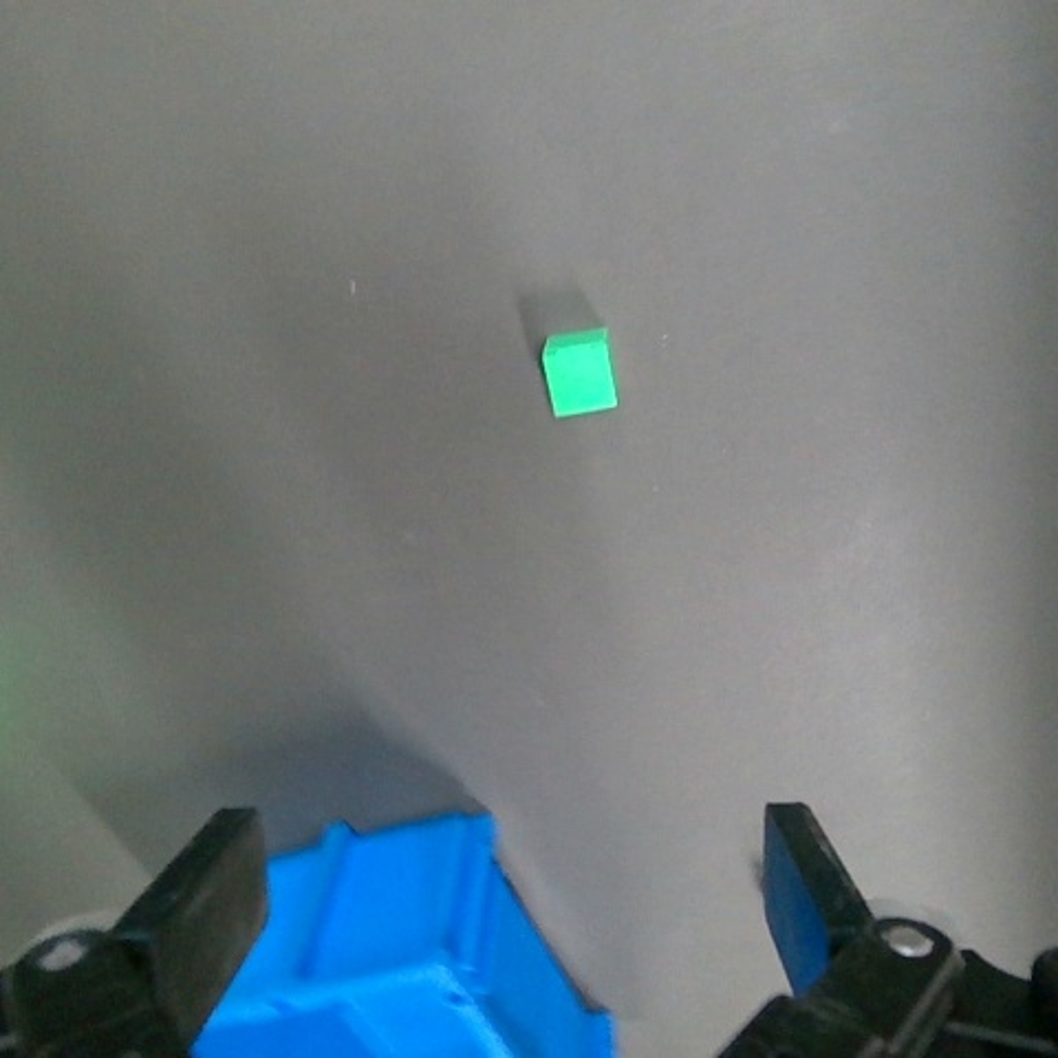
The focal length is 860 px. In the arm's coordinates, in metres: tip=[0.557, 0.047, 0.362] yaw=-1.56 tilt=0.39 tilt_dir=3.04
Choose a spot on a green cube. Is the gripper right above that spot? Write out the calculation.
Green cube: at (576, 358)
Going straight down, the gripper lands at: (575, 368)
Error right in the picture ≈ 0.000 m
Error up in the picture ≈ 0.006 m
Picture right, in the arm's axes = (cos(yaw), sin(yaw)) = (cos(-1.56), sin(-1.56)) = (0.011, -1.000)
Picture up, in the arm's axes = (-sin(yaw), cos(yaw)) = (1.000, 0.011)
Move = error right × picture right + error up × picture up = 0.000 × (0.011, -1.000) + 0.006 × (1.000, 0.011) = (0.006, 0.000) m
New position = tip + move = (0.557, 0.047) + (0.006, 0.000) = (0.563, 0.047) m
Distance to move = √(0.006² + 0.000²) = 0.006 m
Lined up (within 0.02 m)? 0.006 < 0.02, so yes
